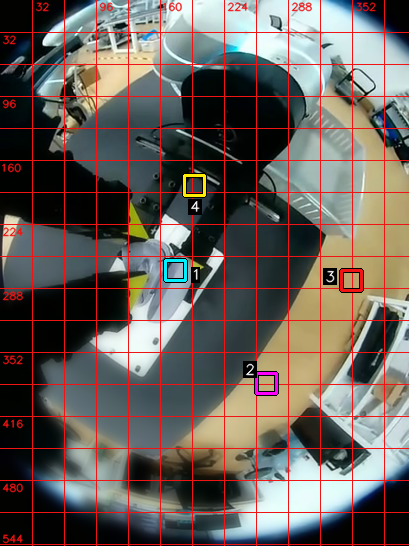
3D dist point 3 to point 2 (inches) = 44.7
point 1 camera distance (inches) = 4.3
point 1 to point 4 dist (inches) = 9.9
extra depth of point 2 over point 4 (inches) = 32.5
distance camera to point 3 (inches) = 48.4
